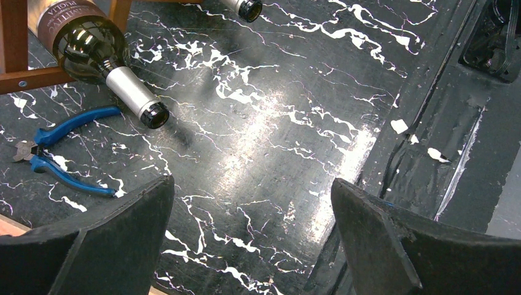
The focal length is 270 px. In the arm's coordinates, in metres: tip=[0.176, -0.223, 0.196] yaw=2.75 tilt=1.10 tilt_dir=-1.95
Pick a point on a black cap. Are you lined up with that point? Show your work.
Black cap: pixel (154, 116)
Where the gripper would land, going straight down: (257, 196)
Error right in the picture ≈ -0.101 m
Error up in the picture ≈ 0.073 m
Picture right, in the arm's axes = (cos(yaw), sin(yaw)) = (cos(2.75), sin(2.75)) = (-0.924, 0.382)
Picture up, in the arm's axes = (-sin(yaw), cos(yaw)) = (-0.382, -0.924)
Move = error right × picture right + error up × picture up = -0.101 × (-0.924, 0.382) + 0.073 × (-0.382, -0.924) = (0.065, -0.106) m
Target = tip + move = (0.176, -0.223) + (0.065, -0.106) = (0.241, -0.329) m
Distance to move = √(0.065² + (-0.106)²) = 0.124 m
Lined up (within 0.02 m)? 0.124 ≥ 0.02, so no
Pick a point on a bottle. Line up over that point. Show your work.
Bottle: pixel (80, 36)
Where the gripper would land, going straight down: (257, 196)
Error right in the picture ≈ -0.175 m
Error up in the picture ≈ 0.152 m
Picture right, in the arm's axes = (cos(yaw), sin(yaw)) = (cos(2.75), sin(2.75)) = (-0.924, 0.382)
Picture up, in the arm's axes = (-sin(yaw), cos(yaw)) = (-0.382, -0.924)
Move = error right × picture right + error up × picture up = -0.175 × (-0.924, 0.382) + 0.152 × (-0.382, -0.924) = (0.104, -0.207) m
Target = tip + move = (0.176, -0.223) + (0.104, -0.207) = (0.280, -0.430) m
Distance to move = √(0.104² + (-0.207)²) = 0.232 m
Already lined up (within 0.02 m)? 0.232 ≥ 0.02, so no
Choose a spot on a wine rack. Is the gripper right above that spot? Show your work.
Wine rack: pixel (20, 79)
Where the gripper would land, going straight down: (257, 196)
Error right in the picture ≈ -0.246 m
Error up in the picture ≈ 0.115 m
Picture right, in the arm's axes = (cos(yaw), sin(yaw)) = (cos(2.75), sin(2.75)) = (-0.924, 0.382)
Picture up, in the arm's axes = (-sin(yaw), cos(yaw)) = (-0.382, -0.924)
Move = error right × picture right + error up × picture up = -0.246 × (-0.924, 0.382) + 0.115 × (-0.382, -0.924) = (0.183, -0.200) m
Target = tip + move = (0.176, -0.223) + (0.183, -0.200) = (0.359, -0.423) m
Distance to move = √(0.183² + (-0.200)²) = 0.271 m
Lined up (within 0.02 m)? 0.271 ≥ 0.02, so no
